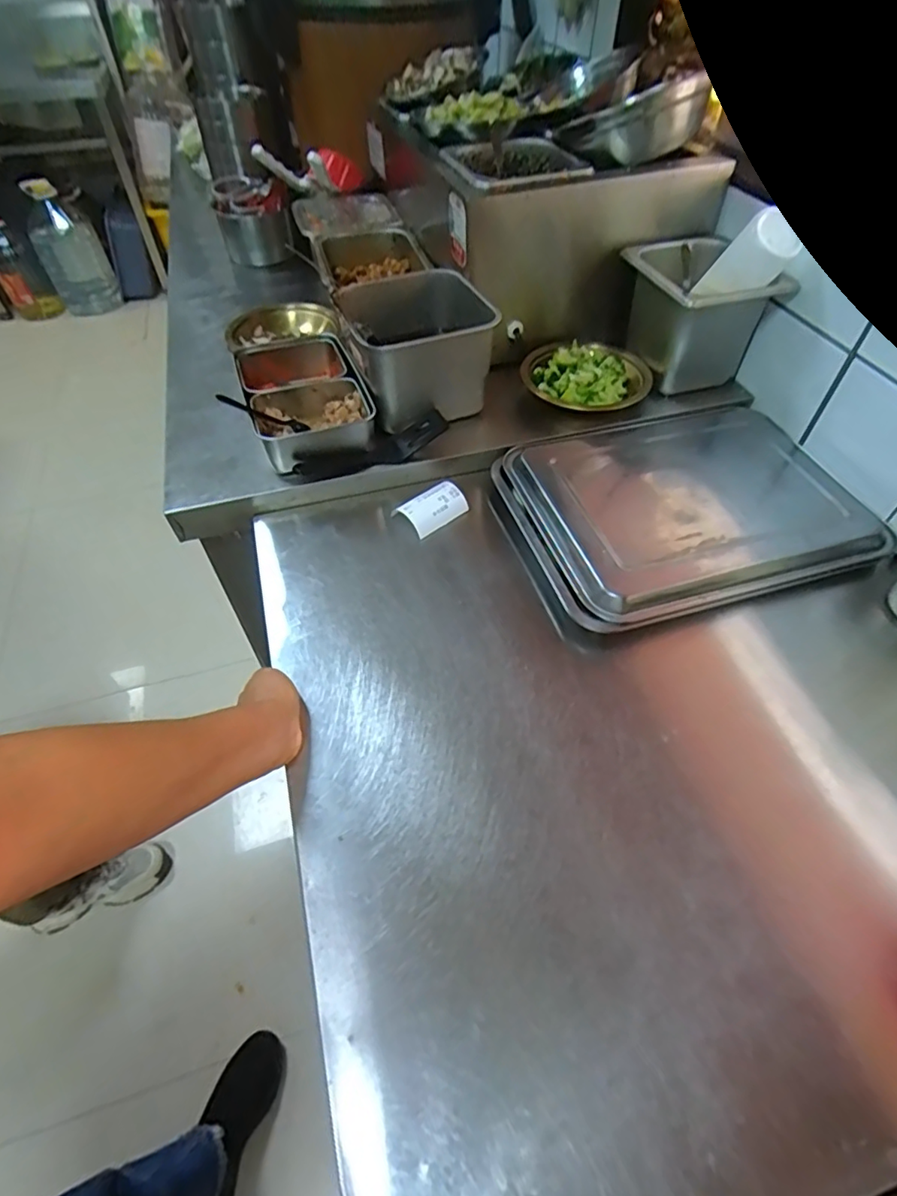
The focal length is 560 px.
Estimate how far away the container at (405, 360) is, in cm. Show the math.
Opposite edges: (346, 347), (500, 314)
Actual size: about 20.7 cm
Apparent size = sqrt((500 - 346)^2 + (347 - 314)^2) = 157 px
Distance = focal length * actual size / apparent size = 560 * 20.7 / 157 = 73.8 cm
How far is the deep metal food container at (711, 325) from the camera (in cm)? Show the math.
Opposite edges: (633, 291), (797, 291)
Actual size: about 22.8 cm
Apparent size = 797 - 633 = 164 px
Distance = focal length * actual size / apparent size = 560 * 22.8 / 164 = 77.9 cm
